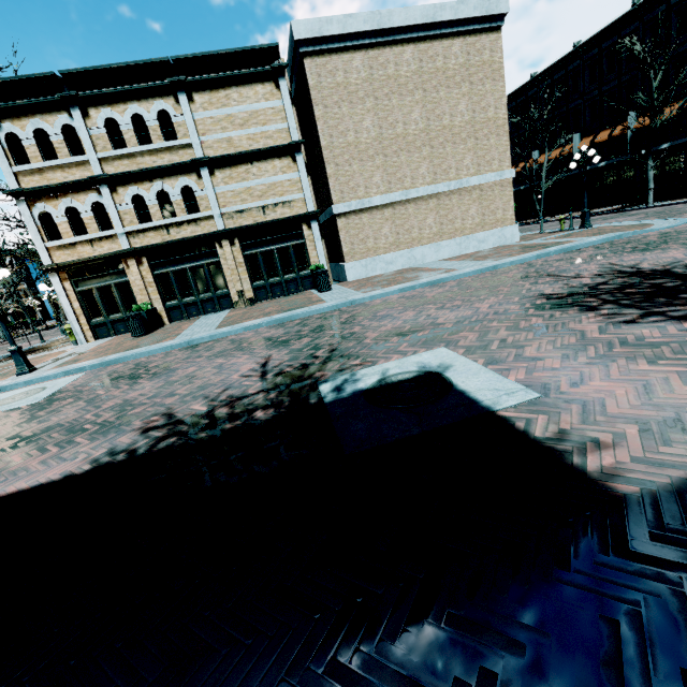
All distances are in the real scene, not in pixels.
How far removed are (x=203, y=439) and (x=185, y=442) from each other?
0.23m

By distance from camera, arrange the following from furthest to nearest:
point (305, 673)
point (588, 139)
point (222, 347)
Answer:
point (588, 139)
point (222, 347)
point (305, 673)

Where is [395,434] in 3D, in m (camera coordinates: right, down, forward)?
(0.50, 0.88, 3.33)

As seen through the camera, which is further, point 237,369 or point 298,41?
point 298,41

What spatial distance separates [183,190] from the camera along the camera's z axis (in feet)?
47.5

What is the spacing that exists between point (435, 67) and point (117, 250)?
15.8 meters

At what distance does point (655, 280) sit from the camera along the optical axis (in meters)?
6.41

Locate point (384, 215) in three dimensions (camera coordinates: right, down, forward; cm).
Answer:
(196, -609, 1630)

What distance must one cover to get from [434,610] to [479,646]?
24 centimetres

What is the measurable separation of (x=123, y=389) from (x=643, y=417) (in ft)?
26.6

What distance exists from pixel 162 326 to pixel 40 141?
8145mm

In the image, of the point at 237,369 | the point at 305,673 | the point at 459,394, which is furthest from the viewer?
the point at 237,369

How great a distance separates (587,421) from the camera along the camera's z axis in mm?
2918

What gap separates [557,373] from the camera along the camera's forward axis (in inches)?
151

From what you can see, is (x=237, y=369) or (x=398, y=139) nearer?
(x=237, y=369)

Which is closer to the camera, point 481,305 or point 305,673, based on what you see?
point 305,673

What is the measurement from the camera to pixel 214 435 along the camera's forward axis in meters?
4.15

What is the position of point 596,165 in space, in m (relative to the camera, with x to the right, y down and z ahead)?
(22.40, -15.74, 30.44)

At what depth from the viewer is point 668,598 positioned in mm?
1581

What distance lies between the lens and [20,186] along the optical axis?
13.2m

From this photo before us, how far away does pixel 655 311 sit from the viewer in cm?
495

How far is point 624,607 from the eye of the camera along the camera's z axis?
1.58 meters

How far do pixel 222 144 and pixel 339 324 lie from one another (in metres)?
10.8
